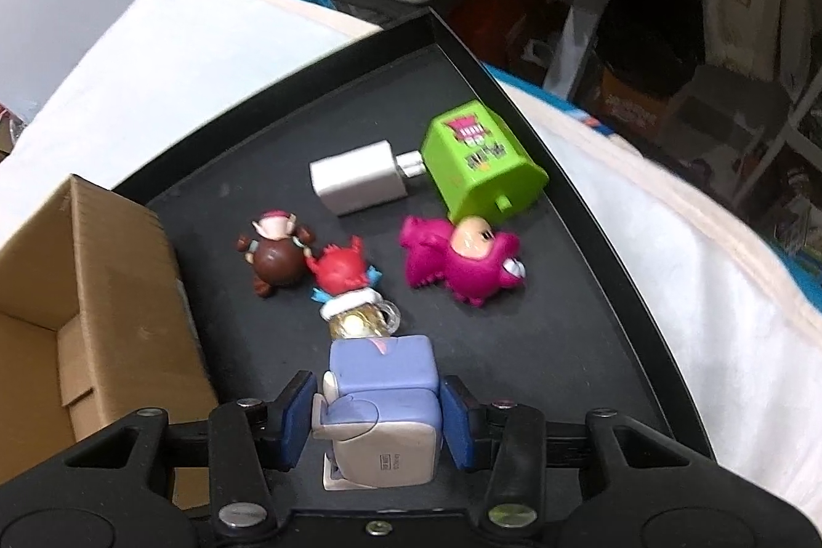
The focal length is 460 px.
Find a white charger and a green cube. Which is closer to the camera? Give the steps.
White charger: at (360, 177), depth ≈ 24.5 cm
Green cube: at (480, 165), depth ≈ 21.2 cm
Comparison: 21.2 < 24.5
Answer: green cube
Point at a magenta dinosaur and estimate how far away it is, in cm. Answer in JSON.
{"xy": [462, 260], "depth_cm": 21.8}
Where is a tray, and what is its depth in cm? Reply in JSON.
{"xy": [569, 334], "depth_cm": 22.4}
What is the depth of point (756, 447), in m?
0.17
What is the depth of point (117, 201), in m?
0.23
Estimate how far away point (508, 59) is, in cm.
59.3
